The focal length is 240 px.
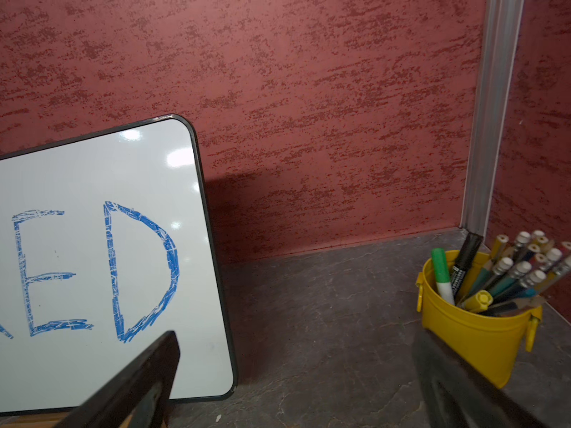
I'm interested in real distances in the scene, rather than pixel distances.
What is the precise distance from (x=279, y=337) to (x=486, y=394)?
0.349 meters

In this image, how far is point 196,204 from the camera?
0.260 meters

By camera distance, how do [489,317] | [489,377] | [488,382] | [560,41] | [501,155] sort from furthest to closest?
1. [501,155]
2. [560,41]
3. [489,377]
4. [489,317]
5. [488,382]

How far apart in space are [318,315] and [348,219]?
21.0cm

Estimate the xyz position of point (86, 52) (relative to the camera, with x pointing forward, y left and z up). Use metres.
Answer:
(0.408, 0.333, 0.253)

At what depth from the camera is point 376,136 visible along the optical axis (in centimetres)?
44.3

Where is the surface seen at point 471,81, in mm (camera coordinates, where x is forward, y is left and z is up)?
(399, -321, 214)

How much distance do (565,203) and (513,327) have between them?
232mm

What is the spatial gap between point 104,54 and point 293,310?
0.514 m

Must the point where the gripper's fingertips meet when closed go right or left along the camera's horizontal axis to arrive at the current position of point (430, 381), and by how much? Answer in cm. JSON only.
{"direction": "right", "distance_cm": 4.8}

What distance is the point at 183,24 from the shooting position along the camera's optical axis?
15.07 inches

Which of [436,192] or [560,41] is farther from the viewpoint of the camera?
[436,192]

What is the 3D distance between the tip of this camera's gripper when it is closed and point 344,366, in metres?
0.275

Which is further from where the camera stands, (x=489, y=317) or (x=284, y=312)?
(x=284, y=312)

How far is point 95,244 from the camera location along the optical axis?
0.930 ft

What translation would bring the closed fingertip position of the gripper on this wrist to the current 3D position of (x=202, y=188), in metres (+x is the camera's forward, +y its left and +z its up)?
(0.162, 0.092, 0.074)

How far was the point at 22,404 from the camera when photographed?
317mm

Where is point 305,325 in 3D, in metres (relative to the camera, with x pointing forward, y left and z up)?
(0.385, -0.032, -0.166)

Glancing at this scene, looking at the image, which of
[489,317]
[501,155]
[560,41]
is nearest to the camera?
[489,317]

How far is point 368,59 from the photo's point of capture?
391 mm

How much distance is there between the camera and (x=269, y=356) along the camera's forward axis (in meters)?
0.357

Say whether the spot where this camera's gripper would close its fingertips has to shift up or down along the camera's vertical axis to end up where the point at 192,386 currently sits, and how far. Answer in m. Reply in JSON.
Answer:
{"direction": "down", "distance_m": 0.133}

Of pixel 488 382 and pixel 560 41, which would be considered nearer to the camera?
pixel 488 382

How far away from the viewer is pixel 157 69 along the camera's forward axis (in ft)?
1.355

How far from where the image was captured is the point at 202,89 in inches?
16.66

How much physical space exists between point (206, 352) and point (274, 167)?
0.314m

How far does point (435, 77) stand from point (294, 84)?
0.240 m
